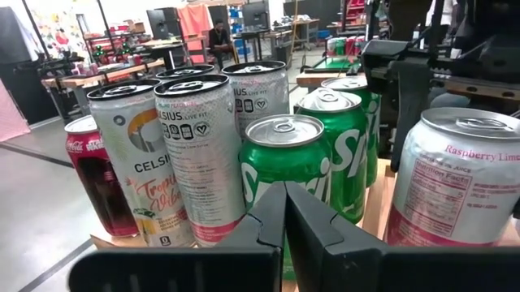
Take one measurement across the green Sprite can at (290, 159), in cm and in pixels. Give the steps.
Real span ~ 5.9 cm
Endpoints: (241, 163), (331, 157)
Span in the image = sqrt((331 - 241)**2 + (163 - 157)**2) = 90 px
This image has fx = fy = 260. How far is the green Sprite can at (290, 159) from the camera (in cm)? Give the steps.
Distance from the camera = focal length * real span / span in the image = 260 * 5.9 / 90 = 17.0 cm
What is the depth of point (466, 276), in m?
0.036
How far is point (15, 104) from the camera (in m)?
3.654
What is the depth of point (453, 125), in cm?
15.3
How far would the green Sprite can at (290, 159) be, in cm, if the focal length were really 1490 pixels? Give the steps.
Distance from the camera = focal length * real span / span in the image = 1490 * 5.9 / 90 = 97.7 cm
